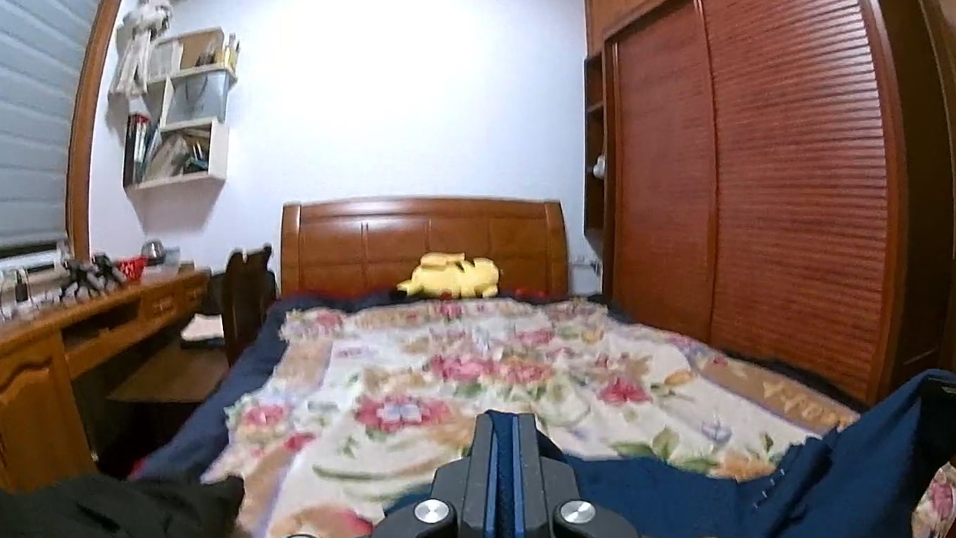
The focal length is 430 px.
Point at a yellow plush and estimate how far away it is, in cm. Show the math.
Location: (441, 276)
Edges: (412, 275), (499, 275)
Span in pixels = 499 - 412 = 87 px
Actual span ≈ 35.4 cm
Distance from the camera = focal length * actual span / span in pixels = 430 * 35.4 / 87 = 175.0 cm
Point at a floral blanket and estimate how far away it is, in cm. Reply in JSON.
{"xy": [371, 399], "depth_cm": 86.7}
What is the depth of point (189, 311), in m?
1.419
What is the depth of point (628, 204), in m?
1.691
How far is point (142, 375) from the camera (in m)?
1.019
